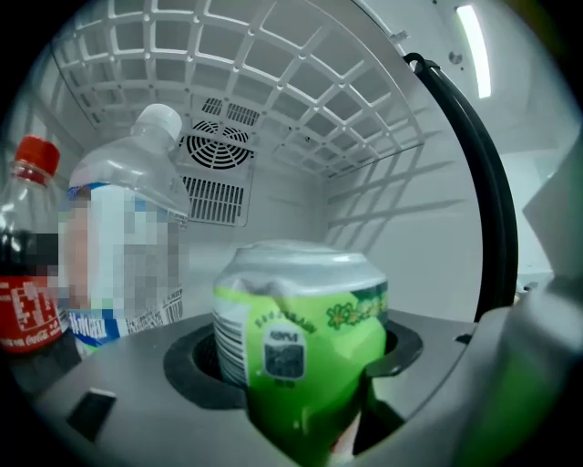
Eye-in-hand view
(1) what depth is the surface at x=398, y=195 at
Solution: Approximately 12.7cm
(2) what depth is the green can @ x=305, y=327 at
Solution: Approximately 5.1cm
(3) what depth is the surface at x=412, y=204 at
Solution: Approximately 11.4cm
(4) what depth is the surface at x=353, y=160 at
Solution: Approximately 15.9cm
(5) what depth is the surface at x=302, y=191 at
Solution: Approximately 21.4cm
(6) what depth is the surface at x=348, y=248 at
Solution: Approximately 17.8cm
